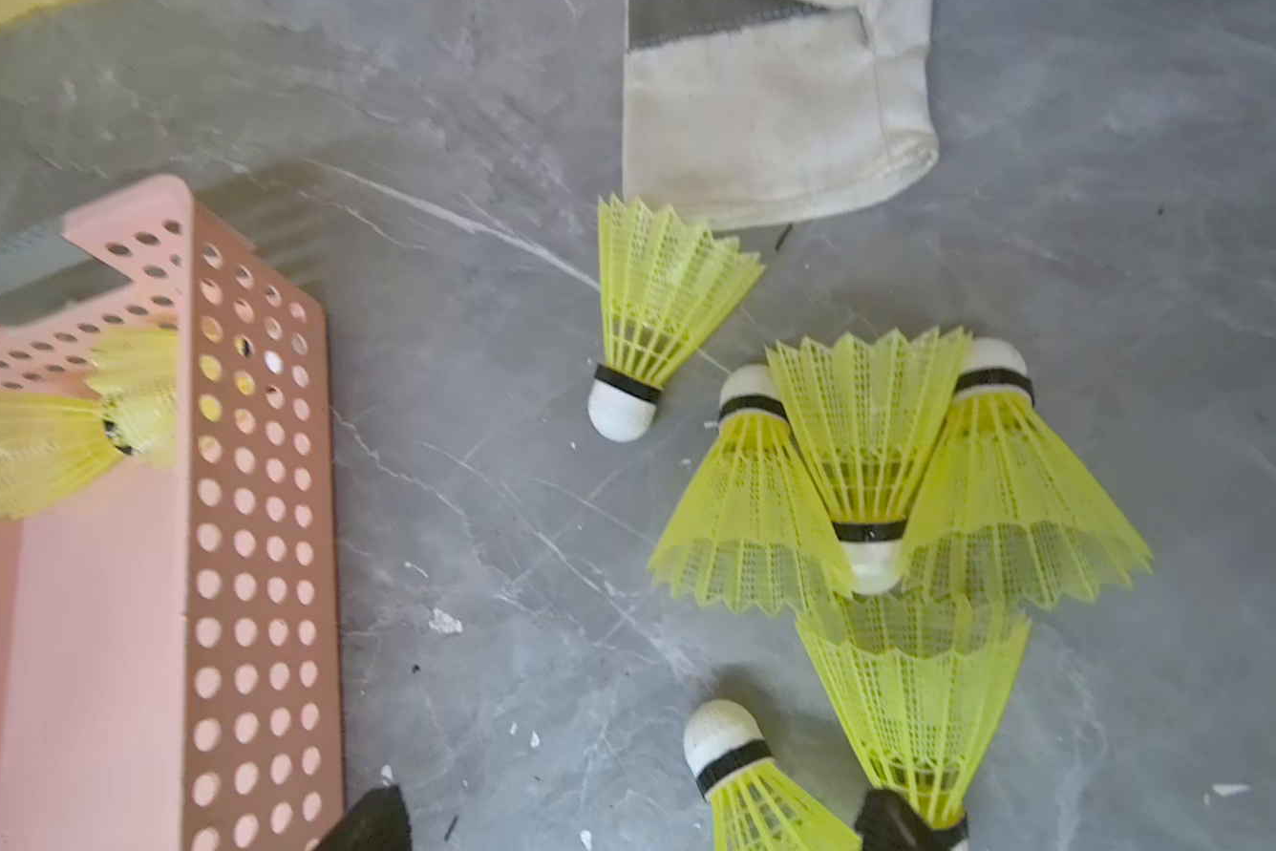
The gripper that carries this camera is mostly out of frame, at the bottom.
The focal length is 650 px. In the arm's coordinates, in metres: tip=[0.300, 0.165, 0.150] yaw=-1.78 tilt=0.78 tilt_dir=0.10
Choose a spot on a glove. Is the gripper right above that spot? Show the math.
Glove: at (774, 110)
Where the gripper would land: (727, 733)
Error right in the picture ≈ 0.025 m
Error up in the picture ≈ 0.230 m
Picture right, in the arm's axes = (cos(yaw), sin(yaw)) = (cos(-1.78), sin(-1.78)) = (-0.208, -0.978)
Picture up, in the arm's axes = (-sin(yaw), cos(yaw)) = (0.978, -0.208)
Move = error right * picture right + error up * picture up = 0.025 * (-0.208, -0.978) + 0.230 * (0.978, -0.208) = (0.220, -0.072) m
Target = tip + move = (0.300, 0.165) + (0.220, -0.072) = (0.520, 0.093) m
Length of the move = sqrt(0.220^2 + (-0.072)^2) = 0.231 m
Lined up (within 0.02 m)? 0.231 >= 0.02, so no
